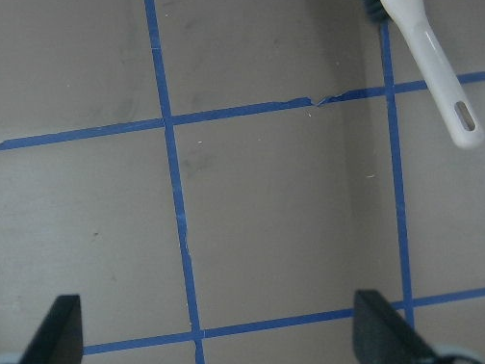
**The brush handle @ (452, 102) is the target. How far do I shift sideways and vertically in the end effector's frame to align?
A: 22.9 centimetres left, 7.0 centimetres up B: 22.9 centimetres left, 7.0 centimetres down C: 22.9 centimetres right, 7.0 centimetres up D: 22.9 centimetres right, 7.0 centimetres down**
C: 22.9 centimetres right, 7.0 centimetres up

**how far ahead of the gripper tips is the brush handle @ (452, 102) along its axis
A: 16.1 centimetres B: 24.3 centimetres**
B: 24.3 centimetres

